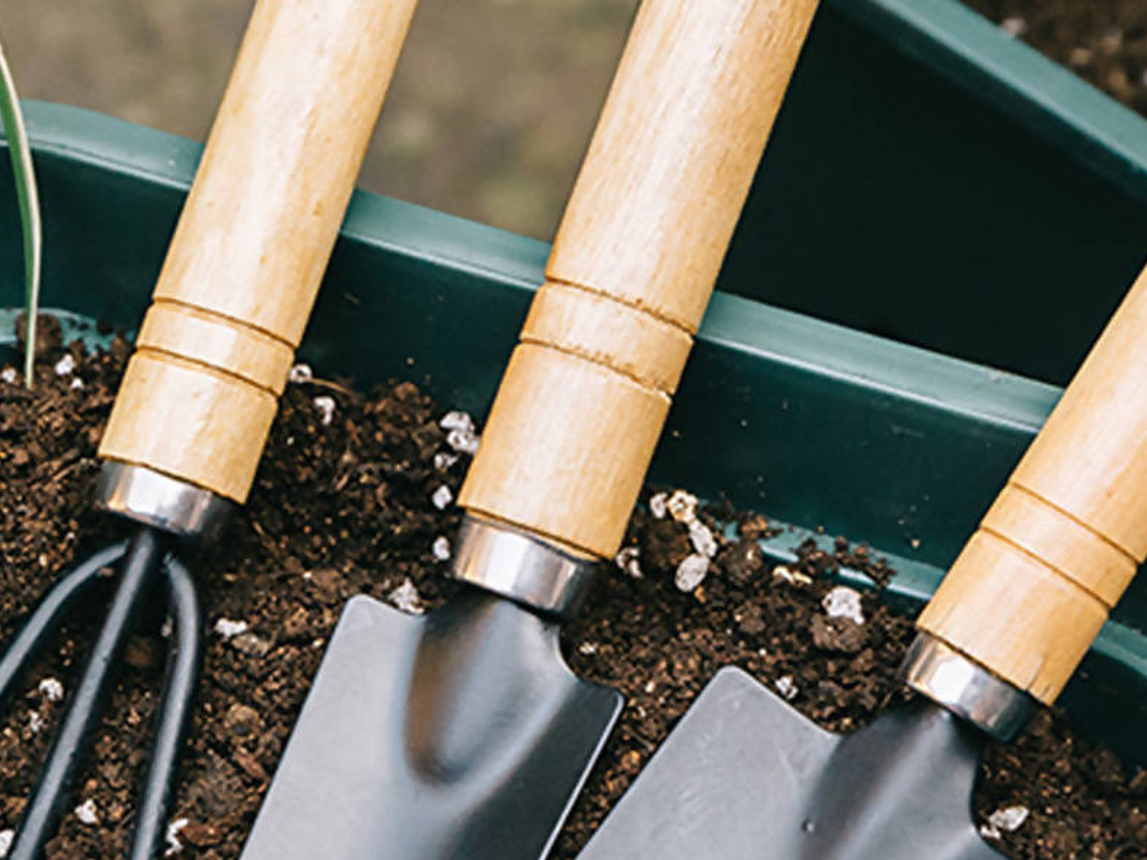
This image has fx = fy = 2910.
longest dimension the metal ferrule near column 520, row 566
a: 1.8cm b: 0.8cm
a
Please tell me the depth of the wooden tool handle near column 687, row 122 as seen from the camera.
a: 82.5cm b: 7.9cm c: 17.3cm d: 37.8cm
d
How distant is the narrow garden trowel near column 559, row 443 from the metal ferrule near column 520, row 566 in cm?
1.7cm.
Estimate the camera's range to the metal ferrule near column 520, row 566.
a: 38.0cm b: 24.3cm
a
